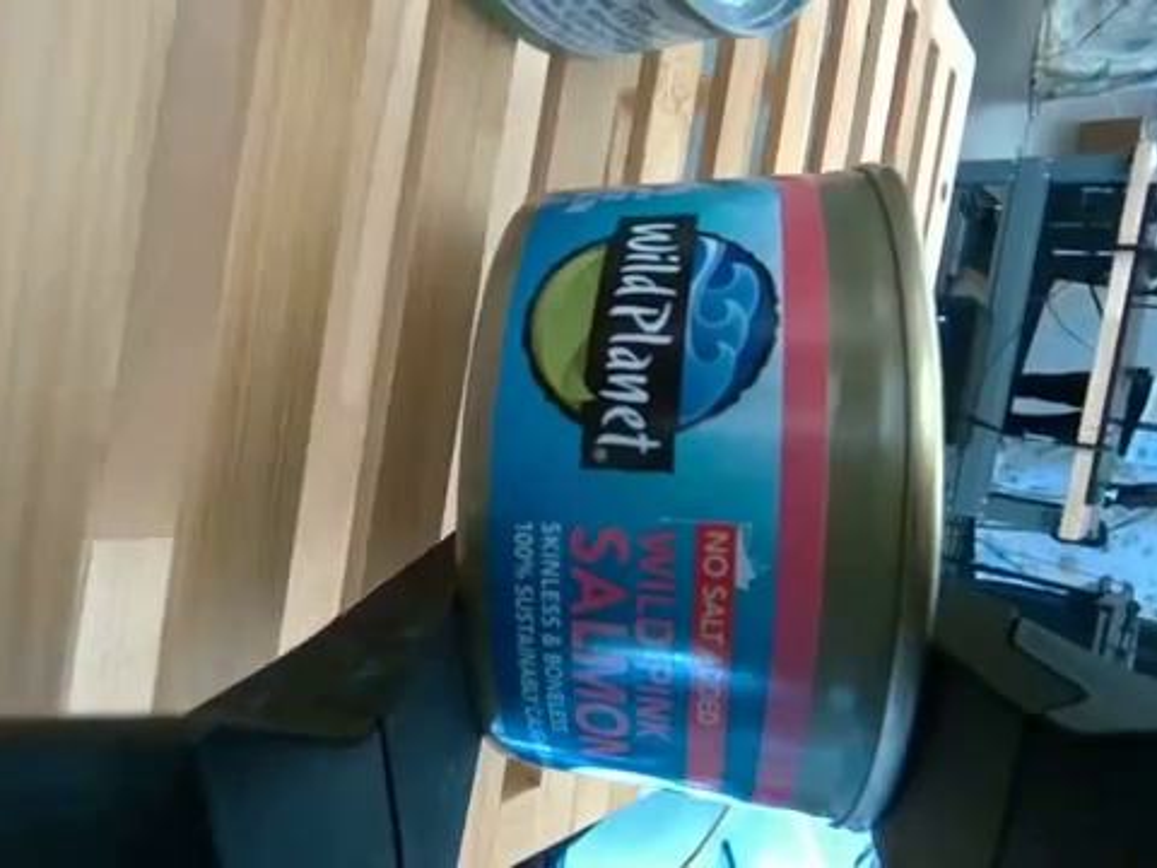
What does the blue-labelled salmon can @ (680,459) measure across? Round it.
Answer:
4 cm
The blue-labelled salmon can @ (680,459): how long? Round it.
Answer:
6 cm
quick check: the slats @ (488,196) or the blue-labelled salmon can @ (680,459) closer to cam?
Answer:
the blue-labelled salmon can
